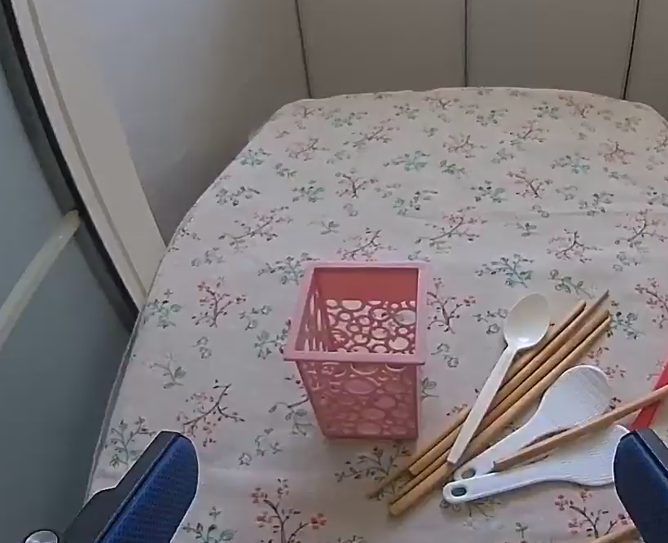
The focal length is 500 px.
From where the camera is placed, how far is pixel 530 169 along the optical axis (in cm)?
55.6

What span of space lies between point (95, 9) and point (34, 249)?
1.115 feet

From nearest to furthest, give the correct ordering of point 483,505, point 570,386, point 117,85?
point 483,505
point 570,386
point 117,85

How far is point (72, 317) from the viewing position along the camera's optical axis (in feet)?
1.257

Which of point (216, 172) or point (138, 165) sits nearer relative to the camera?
point (138, 165)

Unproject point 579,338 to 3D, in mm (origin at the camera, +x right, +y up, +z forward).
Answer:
(195, -54, 366)

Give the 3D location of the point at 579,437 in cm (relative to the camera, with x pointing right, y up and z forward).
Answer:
(16.8, -11.6, 30.6)

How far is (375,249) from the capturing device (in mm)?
488

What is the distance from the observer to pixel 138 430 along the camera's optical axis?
1.195ft

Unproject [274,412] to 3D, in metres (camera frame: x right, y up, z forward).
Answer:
(-0.046, -0.104, 0.366)

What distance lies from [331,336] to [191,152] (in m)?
0.524

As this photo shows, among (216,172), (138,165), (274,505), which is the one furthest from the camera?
(216,172)

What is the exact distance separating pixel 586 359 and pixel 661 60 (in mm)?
1015

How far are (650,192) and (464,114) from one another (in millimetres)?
278

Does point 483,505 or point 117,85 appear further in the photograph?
point 117,85

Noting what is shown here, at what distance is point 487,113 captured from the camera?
25.86 inches

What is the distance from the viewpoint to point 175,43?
0.681 meters

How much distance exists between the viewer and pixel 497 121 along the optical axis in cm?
64.0

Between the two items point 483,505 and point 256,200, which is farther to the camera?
point 256,200

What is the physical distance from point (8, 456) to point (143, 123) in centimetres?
47.7

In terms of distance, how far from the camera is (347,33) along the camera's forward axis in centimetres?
113.5

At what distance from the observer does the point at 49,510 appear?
0.323 metres

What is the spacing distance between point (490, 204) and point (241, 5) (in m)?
0.659
